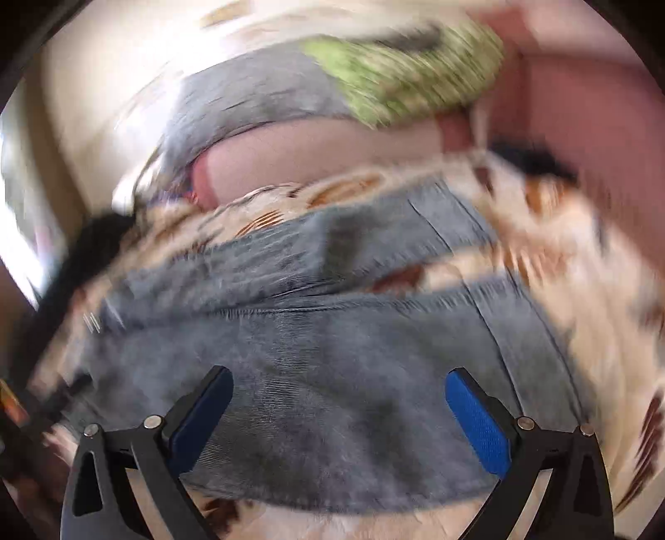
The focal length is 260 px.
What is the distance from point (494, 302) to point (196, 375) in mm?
272

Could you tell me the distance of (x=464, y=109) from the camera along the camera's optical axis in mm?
487

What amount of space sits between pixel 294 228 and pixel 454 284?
9.30 inches

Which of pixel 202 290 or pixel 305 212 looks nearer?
pixel 202 290

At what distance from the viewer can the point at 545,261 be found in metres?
0.215

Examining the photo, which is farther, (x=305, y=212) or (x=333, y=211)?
(x=305, y=212)

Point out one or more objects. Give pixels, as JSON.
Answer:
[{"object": "pink armrest", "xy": [582, 107]}]

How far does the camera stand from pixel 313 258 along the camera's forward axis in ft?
0.864

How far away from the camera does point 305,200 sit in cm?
46.3

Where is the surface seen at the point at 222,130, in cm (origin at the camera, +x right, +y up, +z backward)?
(-30.5, 43.2, -53.4)

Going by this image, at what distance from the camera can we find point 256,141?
1.833 feet

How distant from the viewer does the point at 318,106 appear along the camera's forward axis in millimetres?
485

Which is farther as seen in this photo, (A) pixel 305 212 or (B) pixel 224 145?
(B) pixel 224 145

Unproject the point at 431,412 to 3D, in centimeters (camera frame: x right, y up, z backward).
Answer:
(5.9, -7.6, -13.9)

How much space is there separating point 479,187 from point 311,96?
1.400 ft

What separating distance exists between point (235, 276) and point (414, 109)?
19.77 inches

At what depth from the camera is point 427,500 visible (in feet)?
0.327

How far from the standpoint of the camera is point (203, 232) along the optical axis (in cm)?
48.3
